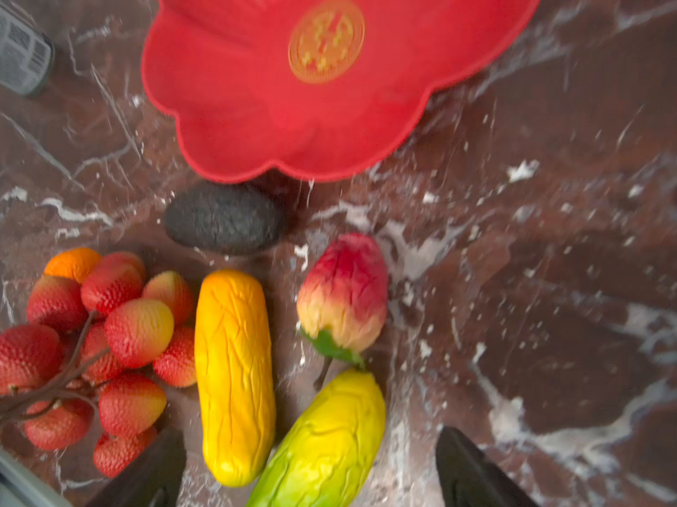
- Suppose the right side of the image were blacked out. Would the yellow fruit at (235, 374) be hidden?
= no
- Suppose the image is mirrored top-to-bottom; is the yellow fruit at (235, 374) then positioned higher in it than the pink fruit at (344, 292)?
= yes
- The yellow fruit at (235, 374) would end up on which side, left or right, if the picture were turned through 360°?
= left
